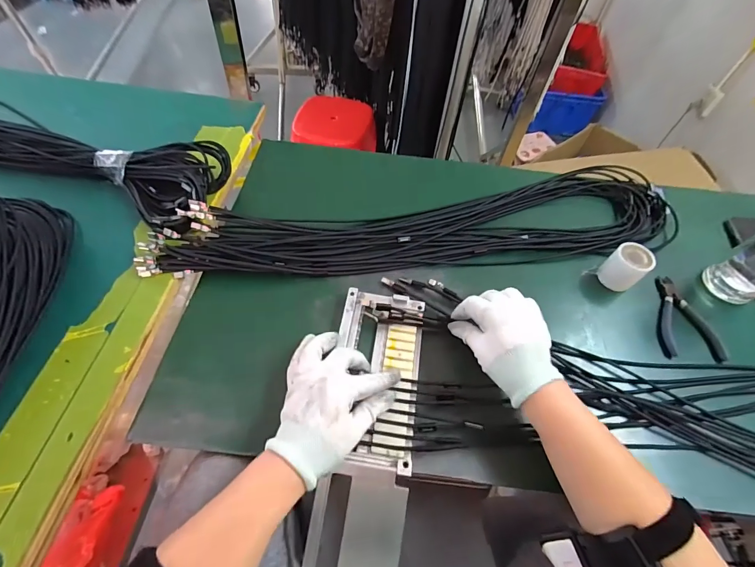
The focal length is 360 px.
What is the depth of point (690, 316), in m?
0.479
